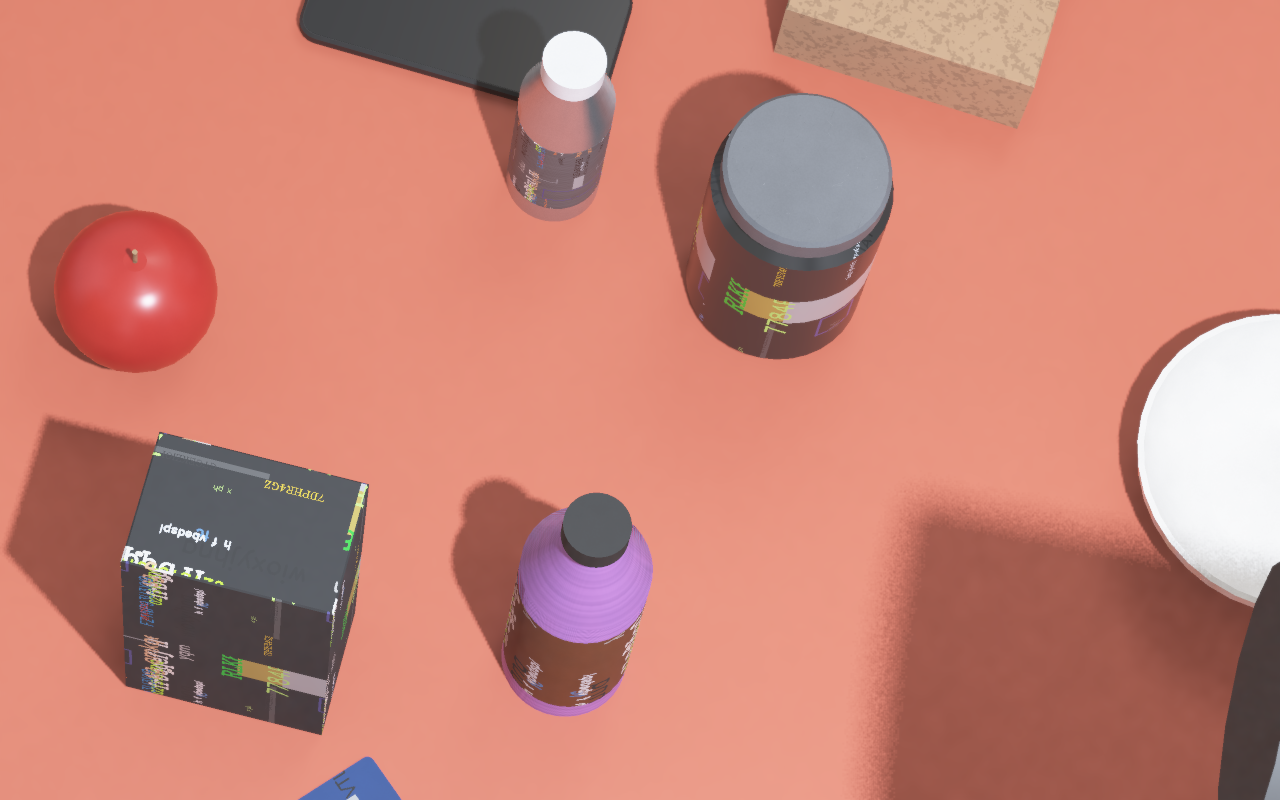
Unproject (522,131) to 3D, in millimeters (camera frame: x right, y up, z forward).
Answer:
(-56, 127, 2003)

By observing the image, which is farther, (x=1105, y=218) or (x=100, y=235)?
(x=1105, y=218)

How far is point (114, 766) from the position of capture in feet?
6.37

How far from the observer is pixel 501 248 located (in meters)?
2.06

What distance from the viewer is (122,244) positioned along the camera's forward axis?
1966 millimetres

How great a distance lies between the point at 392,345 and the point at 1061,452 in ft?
1.08

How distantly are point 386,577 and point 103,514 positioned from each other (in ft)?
0.45

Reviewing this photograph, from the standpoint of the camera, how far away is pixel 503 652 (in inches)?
77.52

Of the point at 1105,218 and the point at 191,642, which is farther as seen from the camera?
the point at 1105,218

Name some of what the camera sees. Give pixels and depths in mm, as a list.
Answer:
- jar (789, 226): 1935 mm
- box (241, 582): 1803 mm

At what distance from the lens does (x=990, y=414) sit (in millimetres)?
2053

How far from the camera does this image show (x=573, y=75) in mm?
1955

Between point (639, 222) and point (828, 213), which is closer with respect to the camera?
point (828, 213)

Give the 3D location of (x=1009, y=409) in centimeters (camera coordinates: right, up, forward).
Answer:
(18.0, -0.5, 205.5)

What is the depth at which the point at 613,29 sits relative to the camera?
82.80 inches

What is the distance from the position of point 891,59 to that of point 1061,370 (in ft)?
0.58

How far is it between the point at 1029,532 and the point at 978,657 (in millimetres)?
70

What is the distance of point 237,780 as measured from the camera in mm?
1946
